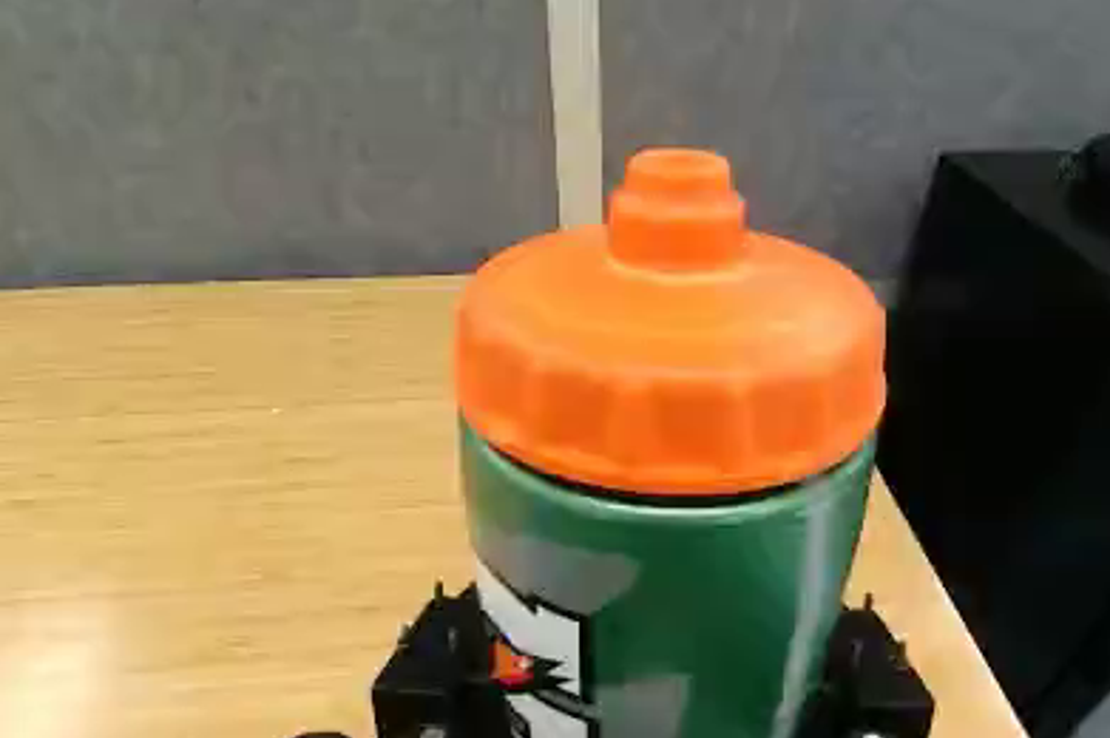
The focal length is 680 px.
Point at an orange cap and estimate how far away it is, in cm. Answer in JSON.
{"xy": [665, 350], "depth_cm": 8.8}
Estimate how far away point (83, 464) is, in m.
0.436
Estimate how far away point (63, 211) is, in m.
0.588
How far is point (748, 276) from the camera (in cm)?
10.1
